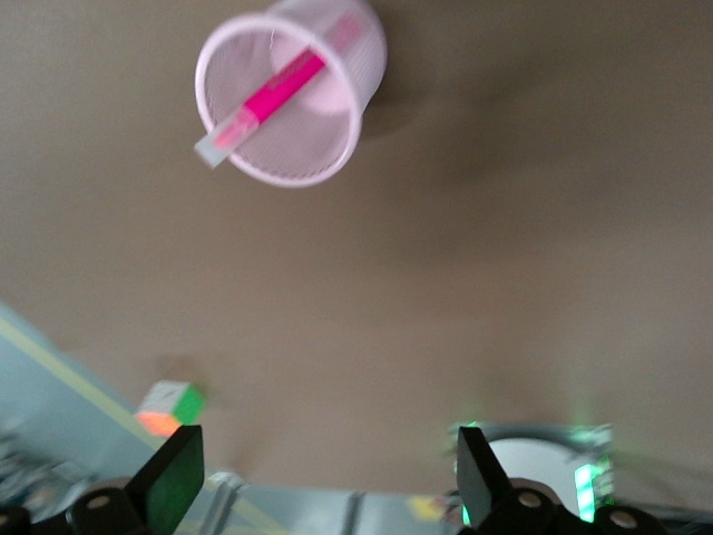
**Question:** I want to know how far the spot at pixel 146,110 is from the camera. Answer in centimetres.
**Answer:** 34.8 cm

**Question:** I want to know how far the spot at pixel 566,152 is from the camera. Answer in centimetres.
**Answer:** 30.0 cm

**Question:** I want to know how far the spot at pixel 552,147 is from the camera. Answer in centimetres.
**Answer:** 30.0 cm

